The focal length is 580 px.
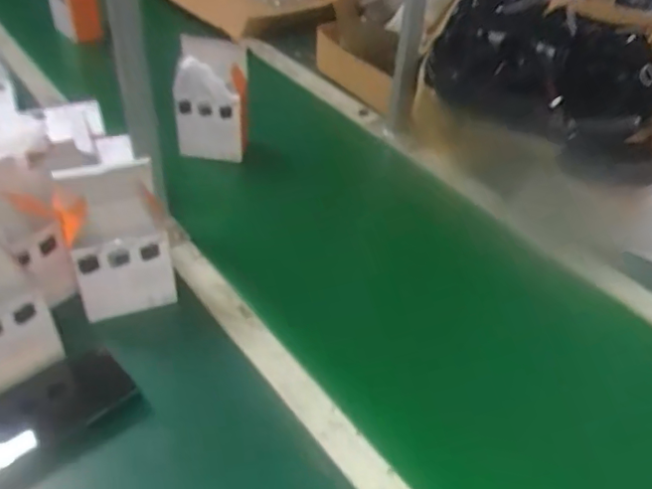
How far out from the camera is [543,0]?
89.8 cm

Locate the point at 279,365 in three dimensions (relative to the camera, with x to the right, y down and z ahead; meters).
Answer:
(-0.049, 0.127, 0.608)

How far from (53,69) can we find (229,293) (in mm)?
816

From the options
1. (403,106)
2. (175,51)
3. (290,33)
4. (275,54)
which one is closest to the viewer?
(175,51)

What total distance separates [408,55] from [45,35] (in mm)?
756

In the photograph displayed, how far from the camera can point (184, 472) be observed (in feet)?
1.725

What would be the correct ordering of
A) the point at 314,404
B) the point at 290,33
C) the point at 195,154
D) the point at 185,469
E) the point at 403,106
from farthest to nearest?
the point at 290,33
the point at 403,106
the point at 195,154
the point at 314,404
the point at 185,469

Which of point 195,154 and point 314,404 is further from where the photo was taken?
point 195,154

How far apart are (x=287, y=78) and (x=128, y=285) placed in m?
0.592

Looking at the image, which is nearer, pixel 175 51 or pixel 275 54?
pixel 175 51

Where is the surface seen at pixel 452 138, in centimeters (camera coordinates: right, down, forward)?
(18.3, -15.3, 83.5)

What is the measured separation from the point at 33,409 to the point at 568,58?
2.812 ft

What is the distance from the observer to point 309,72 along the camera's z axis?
1035 millimetres

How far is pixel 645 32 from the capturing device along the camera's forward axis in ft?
3.325

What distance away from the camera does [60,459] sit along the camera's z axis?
0.522 meters

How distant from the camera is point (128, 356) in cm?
59.3

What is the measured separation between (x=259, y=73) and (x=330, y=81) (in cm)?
15.6

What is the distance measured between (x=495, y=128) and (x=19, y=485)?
68.8 centimetres

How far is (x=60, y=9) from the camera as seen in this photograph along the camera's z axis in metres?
1.091

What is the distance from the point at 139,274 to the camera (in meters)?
0.601

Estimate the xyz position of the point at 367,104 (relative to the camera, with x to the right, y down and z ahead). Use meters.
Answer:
(0.074, -0.251, 1.039)

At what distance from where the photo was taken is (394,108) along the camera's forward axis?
98.7 centimetres
